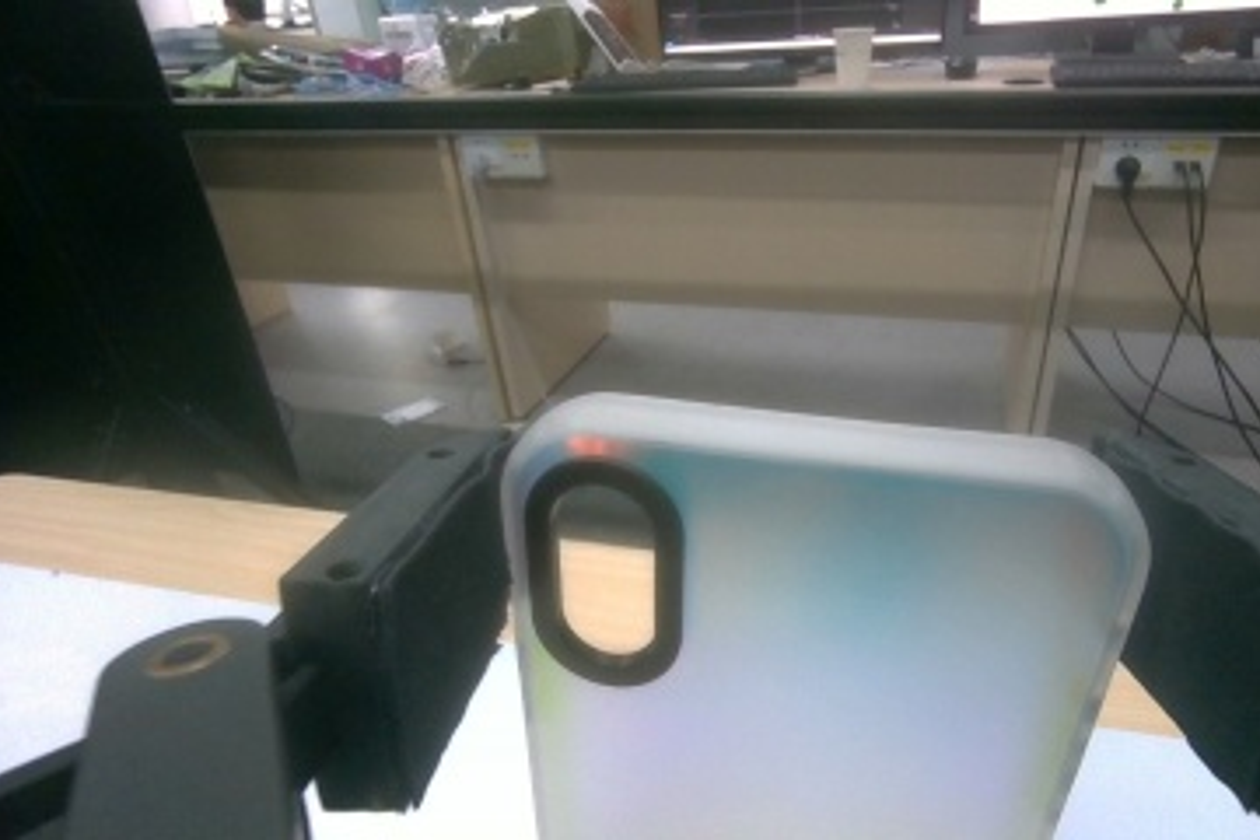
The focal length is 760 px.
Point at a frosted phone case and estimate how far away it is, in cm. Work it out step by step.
Position in the image: (904, 586)
Opposite edges: (516, 617), (1128, 617)
Apparent size = 1128 - 516 = 612 px
Physical size ≈ 6.7 cm
Depth = focal length × physical size / apparent size = 760 × 6.7 / 612 = 8.3 cm
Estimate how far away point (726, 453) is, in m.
0.077
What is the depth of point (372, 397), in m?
2.002
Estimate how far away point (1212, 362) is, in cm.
140.1
